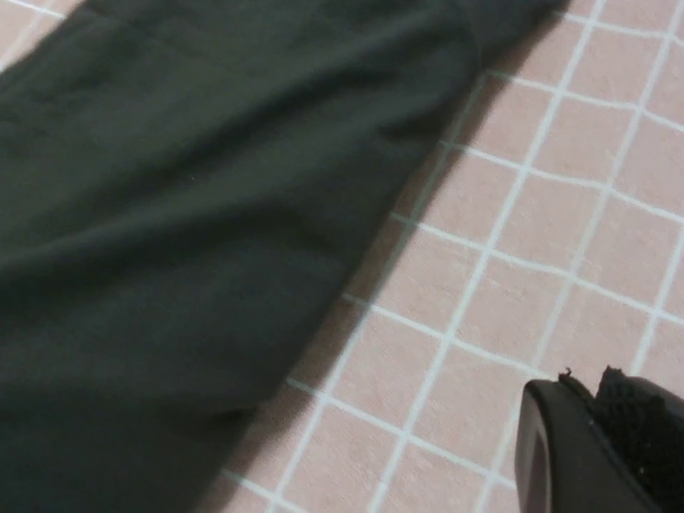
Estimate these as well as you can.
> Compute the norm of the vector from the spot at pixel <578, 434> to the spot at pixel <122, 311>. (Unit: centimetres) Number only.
22.7
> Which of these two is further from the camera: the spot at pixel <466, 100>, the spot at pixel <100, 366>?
spot at pixel <466, 100>
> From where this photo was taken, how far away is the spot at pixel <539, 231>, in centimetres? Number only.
30.9
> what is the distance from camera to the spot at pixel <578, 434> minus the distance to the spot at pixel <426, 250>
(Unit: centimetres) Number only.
-22.0
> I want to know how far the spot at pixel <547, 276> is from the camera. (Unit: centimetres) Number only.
30.1
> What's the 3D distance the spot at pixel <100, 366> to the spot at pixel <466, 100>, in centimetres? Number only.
22.3
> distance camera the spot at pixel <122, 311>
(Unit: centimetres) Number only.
28.0
